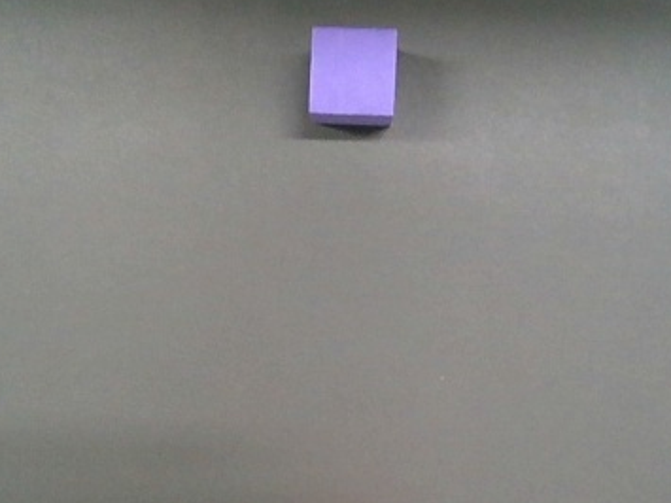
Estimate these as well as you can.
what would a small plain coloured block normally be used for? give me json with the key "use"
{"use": "stacking, building or sorting"}
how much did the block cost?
i can't tell its price from a photo.
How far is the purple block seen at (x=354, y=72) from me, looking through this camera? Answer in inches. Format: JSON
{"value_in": 20.9}
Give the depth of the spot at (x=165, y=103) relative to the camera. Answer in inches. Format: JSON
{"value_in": 23.7}
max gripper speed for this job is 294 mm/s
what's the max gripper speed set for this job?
294 mm/s
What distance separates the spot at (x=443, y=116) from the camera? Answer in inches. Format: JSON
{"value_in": 23.3}
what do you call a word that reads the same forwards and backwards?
a palindrome
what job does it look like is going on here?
it's not certain, but it looks like a setup for picking up or moving a single block.
